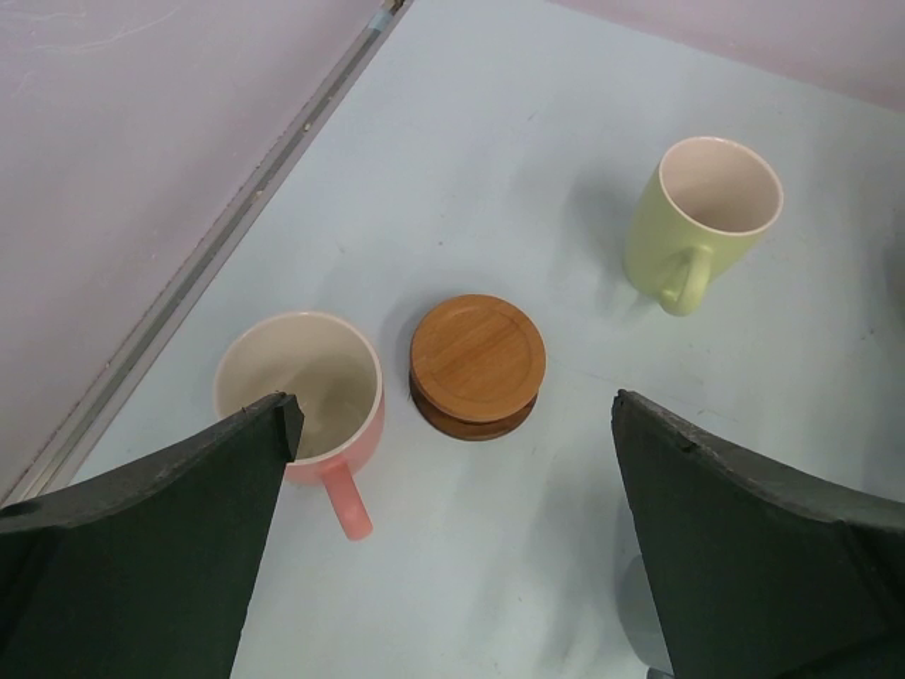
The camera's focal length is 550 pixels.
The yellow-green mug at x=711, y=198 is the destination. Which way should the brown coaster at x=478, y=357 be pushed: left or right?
Right

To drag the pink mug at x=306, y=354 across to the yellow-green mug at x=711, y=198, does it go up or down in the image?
Up

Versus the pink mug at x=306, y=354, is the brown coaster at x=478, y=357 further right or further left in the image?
Right

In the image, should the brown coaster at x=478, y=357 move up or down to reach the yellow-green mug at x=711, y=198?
Up

